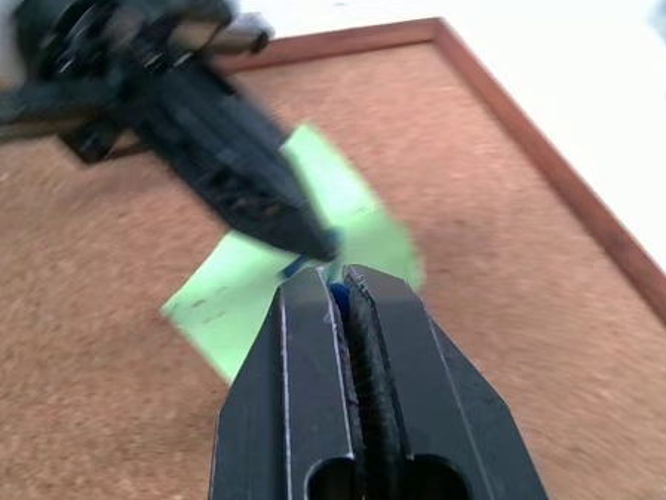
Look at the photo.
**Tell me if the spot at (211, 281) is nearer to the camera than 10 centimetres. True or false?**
False

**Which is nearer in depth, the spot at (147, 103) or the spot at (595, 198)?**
The spot at (147, 103)

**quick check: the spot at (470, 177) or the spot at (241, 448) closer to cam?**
The spot at (241, 448)

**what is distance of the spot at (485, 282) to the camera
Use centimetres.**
About 23.9 centimetres

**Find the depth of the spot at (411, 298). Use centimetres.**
About 8.1 centimetres

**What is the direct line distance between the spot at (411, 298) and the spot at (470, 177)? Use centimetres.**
About 20.6 centimetres

